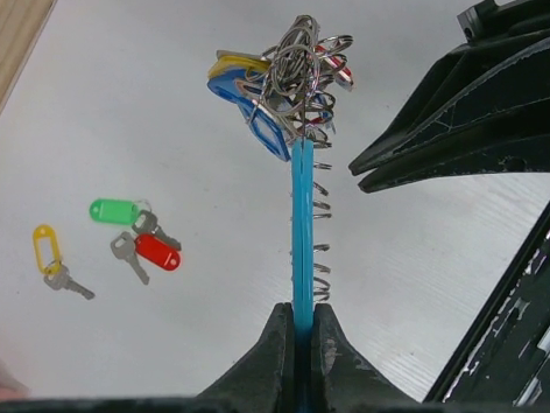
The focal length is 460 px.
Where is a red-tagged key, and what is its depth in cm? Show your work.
Pixel: (149, 247)
Opposite edges: (135, 239), (178, 264)
Size in pixels = √((178 - 135)² + (264 - 239)²) = 50 px
Physical size ≈ 4.8 cm
Depth = focal length × physical size / size in pixels = 460 × 4.8 / 50 = 44.2 cm
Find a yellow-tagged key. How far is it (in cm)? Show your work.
Pixel: (49, 266)
Opposite edges: (42, 224), (52, 274)
Size in pixels = √((52 - 42)² + (274 - 224)²) = 51 px
Physical size ≈ 5.0 cm
Depth = focal length × physical size / size in pixels = 460 × 5.0 / 51 = 45.1 cm
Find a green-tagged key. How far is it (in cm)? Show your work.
Pixel: (121, 212)
Opposite edges: (90, 208), (137, 214)
Size in pixels = √((137 - 90)² + (214 - 208)²) = 47 px
Physical size ≈ 4.7 cm
Depth = focal length × physical size / size in pixels = 460 × 4.7 / 47 = 46.0 cm
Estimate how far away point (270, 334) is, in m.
0.109
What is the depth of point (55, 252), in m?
0.439
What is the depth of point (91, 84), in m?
0.427
